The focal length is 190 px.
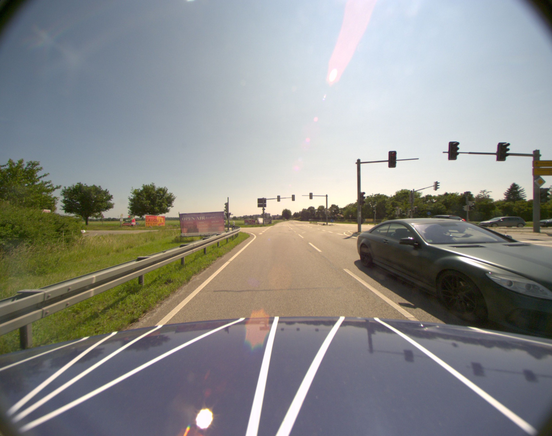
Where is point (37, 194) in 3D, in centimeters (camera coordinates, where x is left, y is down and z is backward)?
(1756, -185, -1419)

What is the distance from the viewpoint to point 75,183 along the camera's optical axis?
5556 centimetres

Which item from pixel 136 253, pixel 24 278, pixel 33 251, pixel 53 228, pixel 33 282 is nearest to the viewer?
pixel 33 282

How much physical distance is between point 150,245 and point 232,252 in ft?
26.3

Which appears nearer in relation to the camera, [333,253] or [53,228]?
[333,253]

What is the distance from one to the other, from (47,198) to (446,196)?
10375cm

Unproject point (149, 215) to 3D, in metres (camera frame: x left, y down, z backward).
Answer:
(27.89, -0.99, -42.49)

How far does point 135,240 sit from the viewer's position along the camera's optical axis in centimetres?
1477

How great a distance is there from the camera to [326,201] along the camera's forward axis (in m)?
40.3

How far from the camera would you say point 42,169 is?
14.6 metres

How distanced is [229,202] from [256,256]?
1492 cm

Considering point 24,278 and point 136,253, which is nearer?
point 24,278

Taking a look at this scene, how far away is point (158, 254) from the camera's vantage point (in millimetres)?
9811

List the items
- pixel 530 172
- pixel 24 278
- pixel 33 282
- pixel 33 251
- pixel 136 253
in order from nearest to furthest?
1. pixel 33 282
2. pixel 24 278
3. pixel 33 251
4. pixel 136 253
5. pixel 530 172

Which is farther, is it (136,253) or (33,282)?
(136,253)

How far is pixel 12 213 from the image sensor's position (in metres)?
8.93

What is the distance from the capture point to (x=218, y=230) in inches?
582

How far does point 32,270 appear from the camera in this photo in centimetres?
670

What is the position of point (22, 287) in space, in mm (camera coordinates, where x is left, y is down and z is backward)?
(7100, 1875, -5398)

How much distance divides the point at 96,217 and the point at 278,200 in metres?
47.6

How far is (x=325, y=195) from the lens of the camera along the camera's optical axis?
4030 centimetres

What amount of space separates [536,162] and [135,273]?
25.9 m

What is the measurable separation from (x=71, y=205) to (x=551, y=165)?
89048mm
